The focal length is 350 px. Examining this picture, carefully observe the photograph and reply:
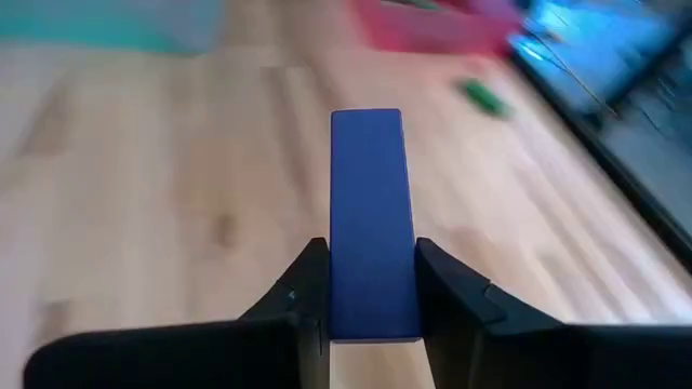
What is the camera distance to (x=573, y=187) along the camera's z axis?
1.399 ft

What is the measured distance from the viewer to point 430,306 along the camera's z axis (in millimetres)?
84

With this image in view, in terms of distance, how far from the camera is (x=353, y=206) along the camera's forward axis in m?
0.105

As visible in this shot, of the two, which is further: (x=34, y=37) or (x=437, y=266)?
(x=34, y=37)

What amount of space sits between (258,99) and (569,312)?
36.8 cm

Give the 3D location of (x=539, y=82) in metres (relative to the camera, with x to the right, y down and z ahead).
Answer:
(0.289, -0.175, 0.545)

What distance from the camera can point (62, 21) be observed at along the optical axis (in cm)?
34.0

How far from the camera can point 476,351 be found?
0.062 metres

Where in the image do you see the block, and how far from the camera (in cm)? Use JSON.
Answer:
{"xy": [368, 184], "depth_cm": 10.9}

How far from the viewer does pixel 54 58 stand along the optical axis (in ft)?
1.107

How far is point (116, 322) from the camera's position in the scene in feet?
0.728

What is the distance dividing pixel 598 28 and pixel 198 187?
427.0cm

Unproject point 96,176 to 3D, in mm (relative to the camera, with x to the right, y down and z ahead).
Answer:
(-204, -15, 277)

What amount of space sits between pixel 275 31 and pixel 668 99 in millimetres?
2902

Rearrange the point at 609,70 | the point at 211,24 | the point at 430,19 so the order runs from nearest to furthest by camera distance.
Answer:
the point at 211,24 → the point at 430,19 → the point at 609,70

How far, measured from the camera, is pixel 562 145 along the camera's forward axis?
18.73 inches

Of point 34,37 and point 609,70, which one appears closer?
point 34,37
